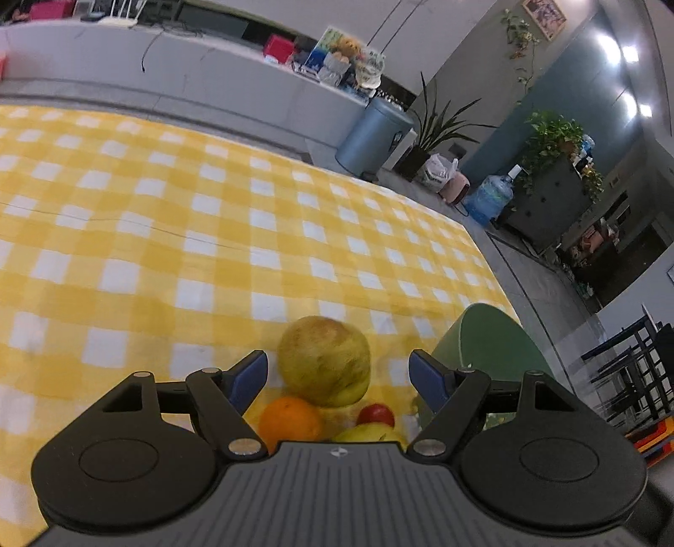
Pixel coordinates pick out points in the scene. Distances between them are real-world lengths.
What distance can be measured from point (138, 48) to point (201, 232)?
1.415 meters

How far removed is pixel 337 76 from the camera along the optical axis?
1463 mm

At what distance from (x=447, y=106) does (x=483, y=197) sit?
0.779 m

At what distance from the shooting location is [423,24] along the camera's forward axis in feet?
4.409

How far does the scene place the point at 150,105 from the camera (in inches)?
41.91

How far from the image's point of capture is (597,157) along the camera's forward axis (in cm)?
242.7

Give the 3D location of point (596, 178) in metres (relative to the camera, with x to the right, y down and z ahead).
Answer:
(2.883, -1.161, 2.501)

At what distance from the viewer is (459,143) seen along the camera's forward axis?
214.8 centimetres

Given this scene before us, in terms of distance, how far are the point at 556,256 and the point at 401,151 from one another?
3.036m

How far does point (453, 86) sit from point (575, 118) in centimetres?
141.7

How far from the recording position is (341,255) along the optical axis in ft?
1.217

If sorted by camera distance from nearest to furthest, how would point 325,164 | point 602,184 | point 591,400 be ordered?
point 325,164
point 591,400
point 602,184

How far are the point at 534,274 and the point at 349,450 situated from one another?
3.079m

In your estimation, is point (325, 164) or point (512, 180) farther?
point (512, 180)

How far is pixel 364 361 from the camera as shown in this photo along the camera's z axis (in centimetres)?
19.7

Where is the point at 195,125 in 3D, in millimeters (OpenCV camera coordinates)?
(-623, -680, 1146)

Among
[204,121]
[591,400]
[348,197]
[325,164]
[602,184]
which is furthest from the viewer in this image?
[602,184]

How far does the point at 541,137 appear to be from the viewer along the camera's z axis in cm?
204.4

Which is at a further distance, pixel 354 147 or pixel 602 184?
pixel 602 184

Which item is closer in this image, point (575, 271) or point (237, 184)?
point (237, 184)

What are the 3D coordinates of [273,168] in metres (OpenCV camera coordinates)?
(-0.093, -0.160, 0.419)

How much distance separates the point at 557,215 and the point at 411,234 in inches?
122.83

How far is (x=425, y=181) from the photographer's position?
2071mm
